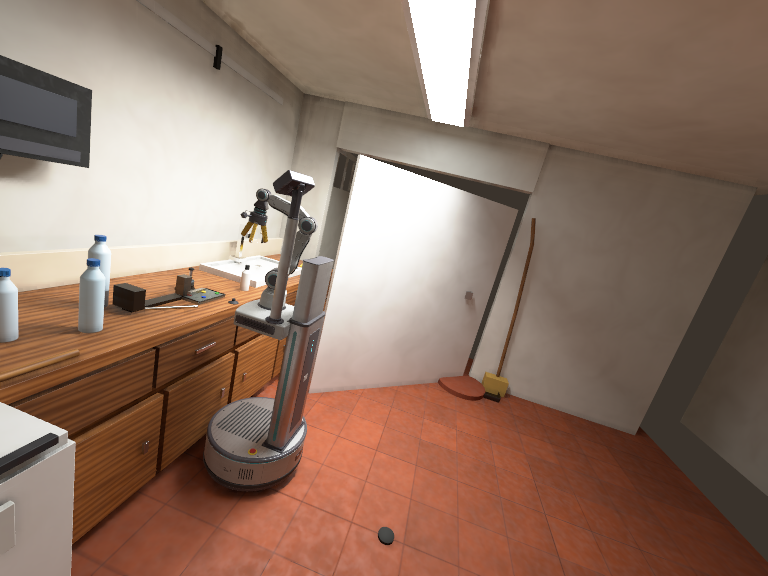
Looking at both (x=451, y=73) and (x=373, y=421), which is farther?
(x=373, y=421)

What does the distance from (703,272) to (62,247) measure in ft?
16.61

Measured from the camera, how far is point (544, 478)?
8.247ft

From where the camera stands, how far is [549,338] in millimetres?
3556

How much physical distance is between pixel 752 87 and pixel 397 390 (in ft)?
10.15

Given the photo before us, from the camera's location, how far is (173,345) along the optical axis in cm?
153.5

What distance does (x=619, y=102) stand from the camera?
208.4 centimetres

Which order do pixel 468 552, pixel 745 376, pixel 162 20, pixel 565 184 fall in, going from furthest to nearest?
pixel 745 376 > pixel 565 184 > pixel 162 20 > pixel 468 552

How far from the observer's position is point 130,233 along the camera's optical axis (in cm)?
214.0

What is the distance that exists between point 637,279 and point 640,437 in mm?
1753

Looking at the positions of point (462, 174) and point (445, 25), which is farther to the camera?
point (462, 174)

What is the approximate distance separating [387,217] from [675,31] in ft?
5.98

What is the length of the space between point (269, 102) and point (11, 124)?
7.106 feet

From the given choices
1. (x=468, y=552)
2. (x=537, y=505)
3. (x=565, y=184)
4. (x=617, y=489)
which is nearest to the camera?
(x=468, y=552)

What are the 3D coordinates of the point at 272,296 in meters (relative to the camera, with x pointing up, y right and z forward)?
(-0.045, -0.595, 1.731)

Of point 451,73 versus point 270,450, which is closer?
point 270,450

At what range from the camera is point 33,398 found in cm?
102.2

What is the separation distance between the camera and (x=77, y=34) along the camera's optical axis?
1.59m

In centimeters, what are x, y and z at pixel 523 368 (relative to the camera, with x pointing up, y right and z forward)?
(-91.1, 157.9, 367.2)

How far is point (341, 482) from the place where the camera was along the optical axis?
6.608ft

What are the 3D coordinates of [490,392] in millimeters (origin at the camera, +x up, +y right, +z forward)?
(-1181, 1204, 3666)

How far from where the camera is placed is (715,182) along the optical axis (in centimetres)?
300.6

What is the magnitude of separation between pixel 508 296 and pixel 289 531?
2.90m
